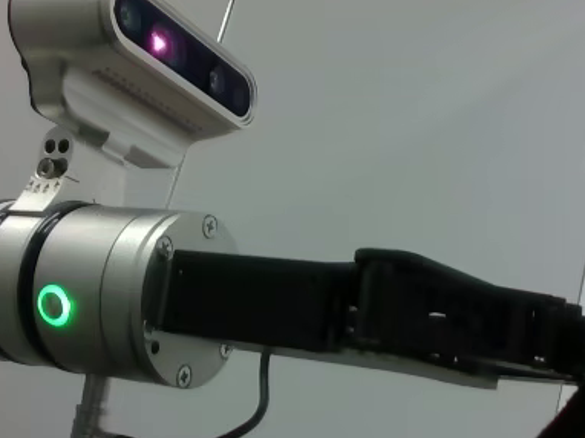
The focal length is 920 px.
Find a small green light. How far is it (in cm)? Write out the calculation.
Pixel: (54, 305)
Edges: (40, 291), (68, 319)
Apparent span = √((68 − 40)² + (319 − 291)²) = 40 px
Real span ≈ 1.4 cm
Depth = focal length × real span / apparent span = 920 × 1.4 / 40 = 32.2 cm
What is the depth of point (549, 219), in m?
0.904
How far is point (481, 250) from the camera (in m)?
0.856
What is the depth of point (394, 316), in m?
0.247
